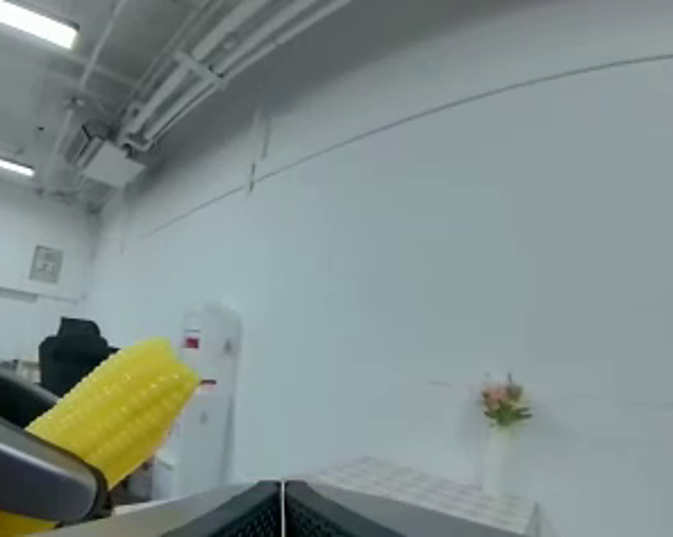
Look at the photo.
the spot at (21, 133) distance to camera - 10 ft
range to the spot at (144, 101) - 8 ft
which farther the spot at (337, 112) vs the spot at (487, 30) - the spot at (337, 112)
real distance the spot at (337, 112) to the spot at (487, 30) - 3 ft
